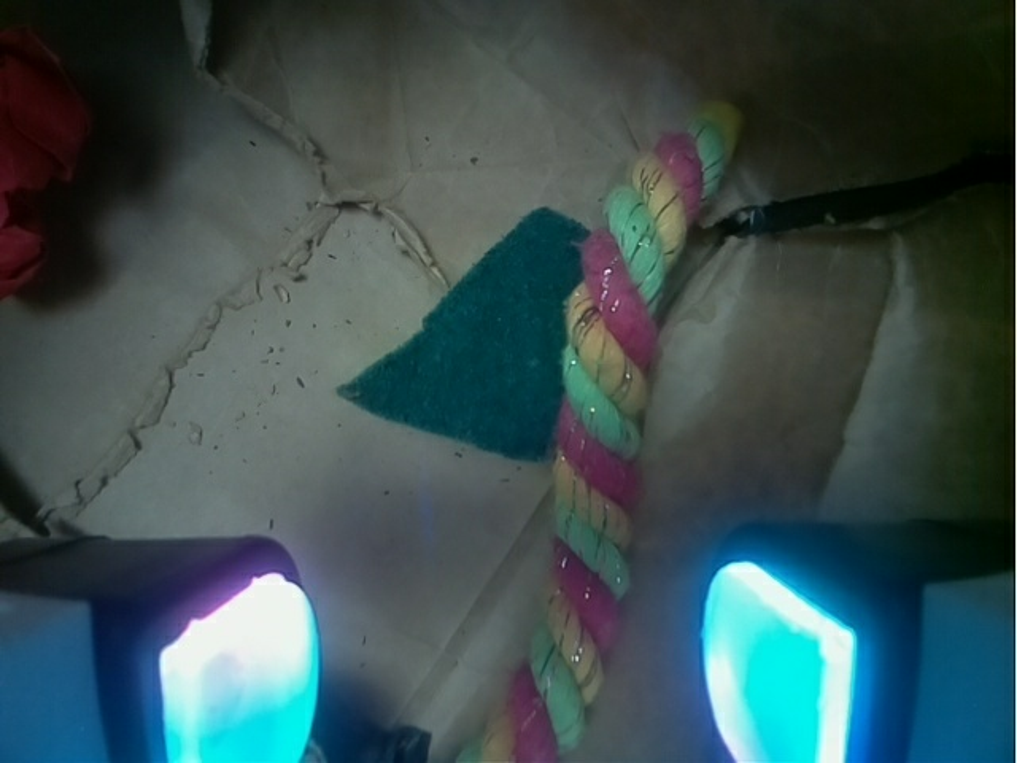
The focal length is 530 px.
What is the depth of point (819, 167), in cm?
10.7
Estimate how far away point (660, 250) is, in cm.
9.8
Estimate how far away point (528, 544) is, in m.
0.134
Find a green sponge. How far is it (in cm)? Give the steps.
Location: (482, 361)
Opposite edges: (440, 435), (501, 242)
Size in pixels = √((501 − 440)² + (435 − 242)²) = 202 px
Real size ≈ 4.1 cm
Depth = focal length × real size ÷ size in pixels = 530 × 4.1 ÷ 202 = 10.8 cm
